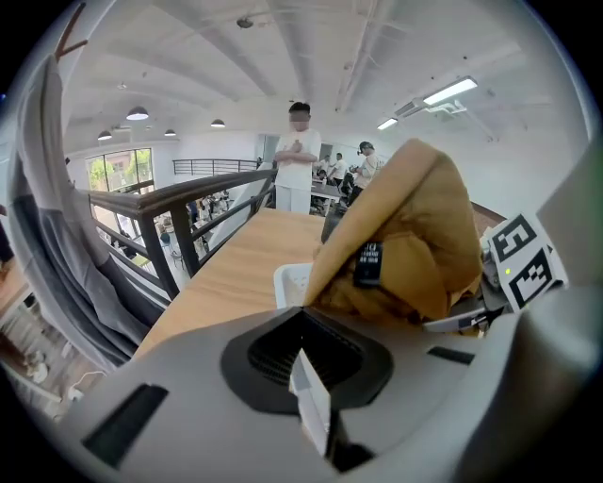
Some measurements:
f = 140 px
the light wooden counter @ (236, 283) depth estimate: 434 millimetres
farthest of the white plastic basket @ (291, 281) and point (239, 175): Point (239, 175)
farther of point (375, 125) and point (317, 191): Point (375, 125)
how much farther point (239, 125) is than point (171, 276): 4221 millimetres
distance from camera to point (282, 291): 183 millimetres
